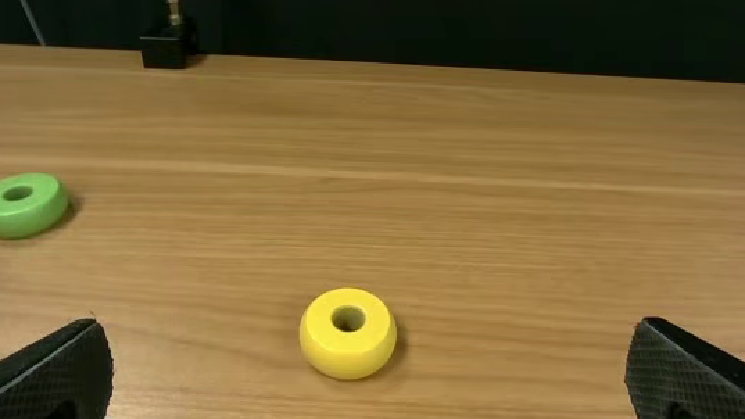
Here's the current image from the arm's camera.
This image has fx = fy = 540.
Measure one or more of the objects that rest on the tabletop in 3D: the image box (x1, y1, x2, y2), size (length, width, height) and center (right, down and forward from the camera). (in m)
1. yellow ring: [300, 287, 397, 380], [0.044, 0.043, 0.023], [-0.013, 0.067, 0.279] m

